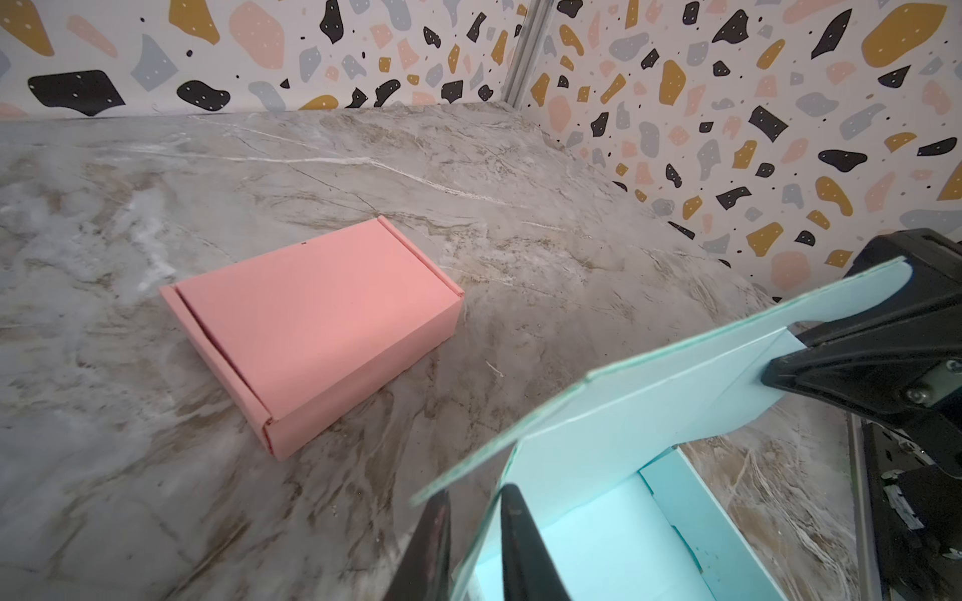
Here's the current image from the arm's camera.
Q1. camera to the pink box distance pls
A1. ~20.2 centimetres

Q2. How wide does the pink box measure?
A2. ~10.9 centimetres

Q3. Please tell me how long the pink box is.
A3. ~15.5 centimetres

